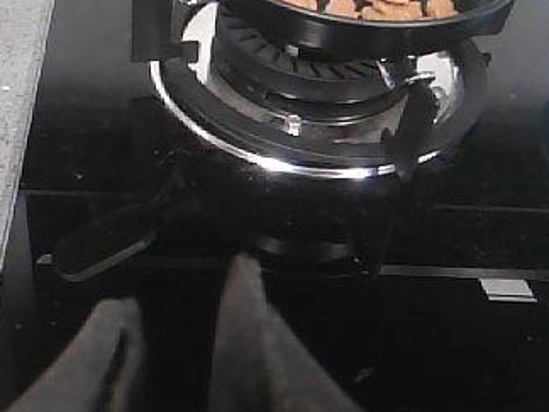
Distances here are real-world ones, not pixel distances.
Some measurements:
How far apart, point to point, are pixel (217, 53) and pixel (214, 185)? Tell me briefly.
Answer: Estimated: 7.8 cm.
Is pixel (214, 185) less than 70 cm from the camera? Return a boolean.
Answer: True
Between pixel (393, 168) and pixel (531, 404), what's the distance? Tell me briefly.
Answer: Estimated: 12.3 cm.
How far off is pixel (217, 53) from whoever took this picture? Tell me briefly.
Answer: Estimated at 42.5 cm.
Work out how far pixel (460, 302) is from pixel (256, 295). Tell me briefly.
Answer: approx 26.0 cm
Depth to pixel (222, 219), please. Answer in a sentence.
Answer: I'd say 37.6 cm.
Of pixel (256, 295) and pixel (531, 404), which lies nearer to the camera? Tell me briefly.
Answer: Pixel (256, 295), it seems.
